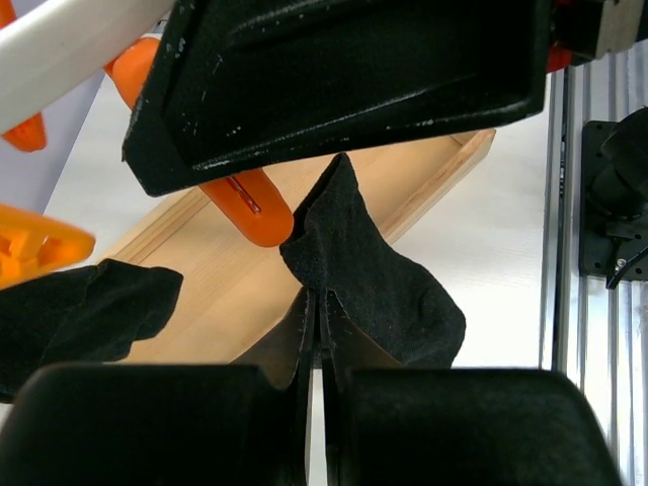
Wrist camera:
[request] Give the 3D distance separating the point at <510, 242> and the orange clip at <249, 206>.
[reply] around 43.6 centimeters
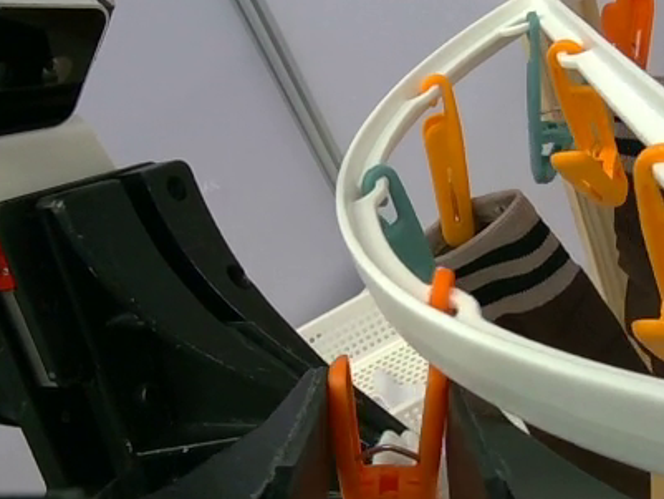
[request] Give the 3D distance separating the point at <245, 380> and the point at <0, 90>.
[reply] around 9.5 centimeters
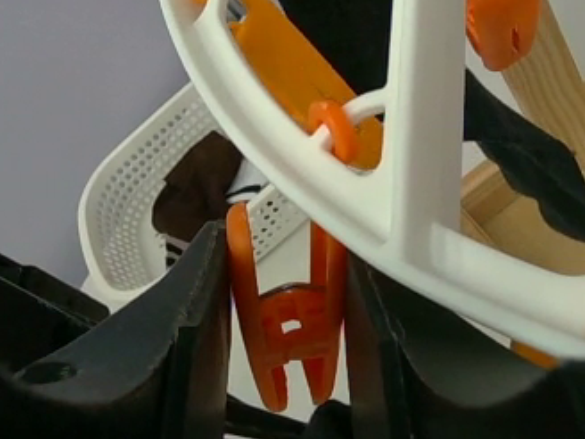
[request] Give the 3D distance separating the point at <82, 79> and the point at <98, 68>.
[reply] around 2.7 centimeters
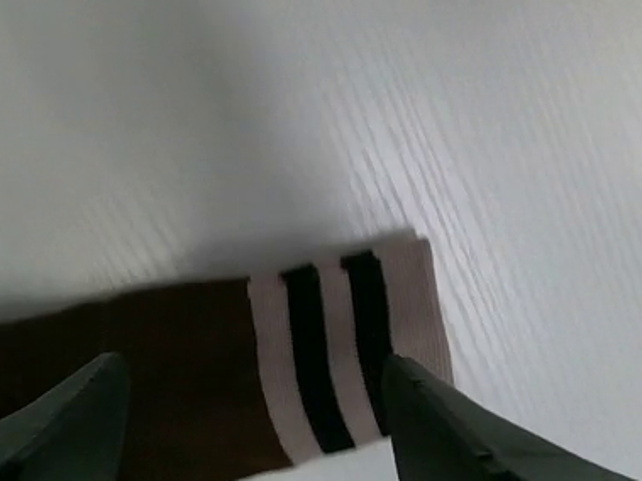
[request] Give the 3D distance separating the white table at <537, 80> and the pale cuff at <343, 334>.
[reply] around 9.7 centimeters
